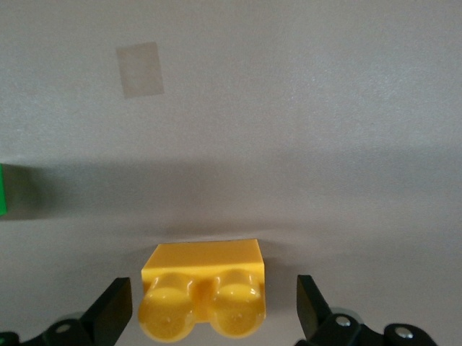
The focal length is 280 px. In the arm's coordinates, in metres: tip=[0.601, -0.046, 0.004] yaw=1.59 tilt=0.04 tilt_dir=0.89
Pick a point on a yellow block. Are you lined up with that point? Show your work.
Yellow block: at (203, 297)
Going straight down, the gripper lands at: (215, 281)
Error right in the image: about -0.006 m
Error up in the image: about 0.005 m (measured parallel to the ground, though from here the point appears below the landing spot)
Image right, in the arm's axes = (cos(yaw), sin(yaw)) = (cos(1.59), sin(1.59)) = (-0.019, 1.000)
Image up, in the arm's axes = (-sin(yaw), cos(yaw)) = (-1.000, -0.019)
Move = error right * image right + error up * image up = -0.006 * (-0.019, 1.000) + 0.005 * (-1.000, -0.019) = (-0.005, -0.006) m
Goal = tip + move = (0.601, -0.046) + (-0.005, -0.006) = (0.596, -0.052) m
Distance to move = sqrt((-0.005)^2 + (-0.006)^2) = 0.008 m
Lined up (within 0.02 m)? 0.008 < 0.02, so yes
